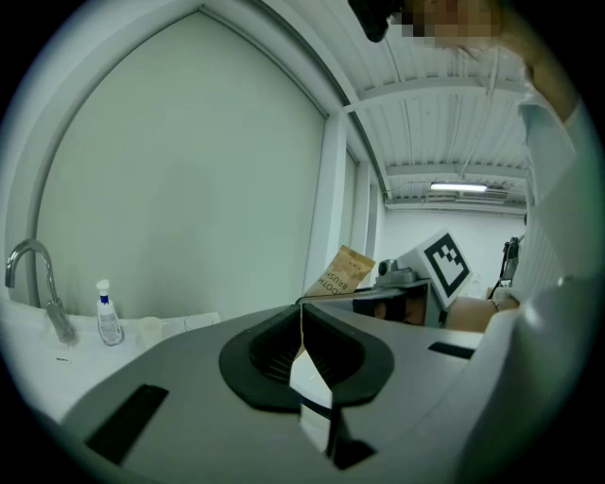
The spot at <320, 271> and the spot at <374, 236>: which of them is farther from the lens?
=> the spot at <374, 236>
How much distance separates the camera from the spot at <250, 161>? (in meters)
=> 0.670 m
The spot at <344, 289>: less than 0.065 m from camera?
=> no
